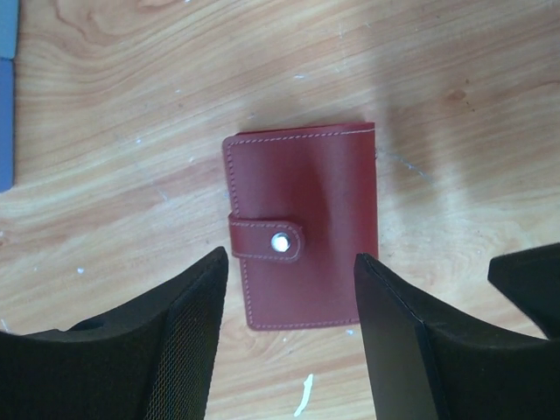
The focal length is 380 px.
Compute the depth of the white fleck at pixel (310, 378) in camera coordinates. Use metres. 0.241 metres
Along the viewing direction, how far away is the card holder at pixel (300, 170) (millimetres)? 181 millimetres
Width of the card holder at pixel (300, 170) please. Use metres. 0.074 metres
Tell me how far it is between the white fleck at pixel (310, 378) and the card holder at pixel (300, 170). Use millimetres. 140 millimetres
